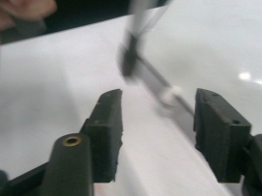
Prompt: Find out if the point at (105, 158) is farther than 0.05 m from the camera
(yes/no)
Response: yes

